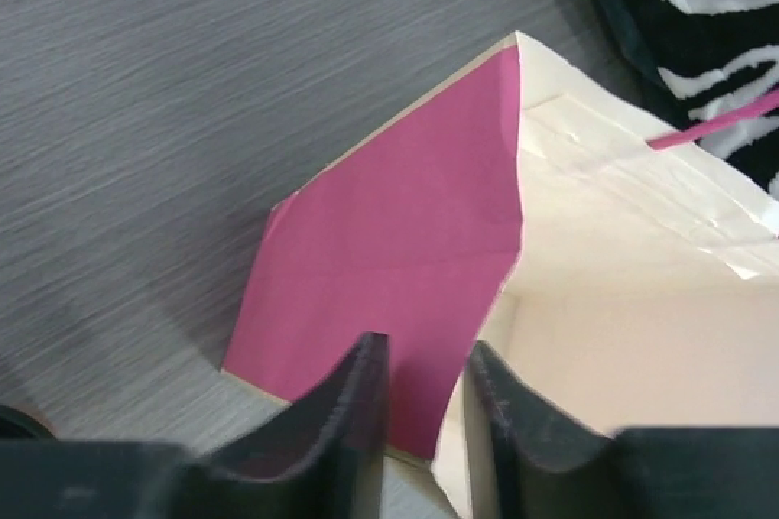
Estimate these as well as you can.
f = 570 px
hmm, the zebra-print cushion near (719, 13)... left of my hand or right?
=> right
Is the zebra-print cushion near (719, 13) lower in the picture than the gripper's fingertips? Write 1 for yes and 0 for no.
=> 0
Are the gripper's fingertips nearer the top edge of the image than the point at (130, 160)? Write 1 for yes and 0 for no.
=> 0
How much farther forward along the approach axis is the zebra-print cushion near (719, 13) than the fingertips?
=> 36.7 cm
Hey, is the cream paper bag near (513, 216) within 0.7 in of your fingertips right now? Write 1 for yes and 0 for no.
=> 0
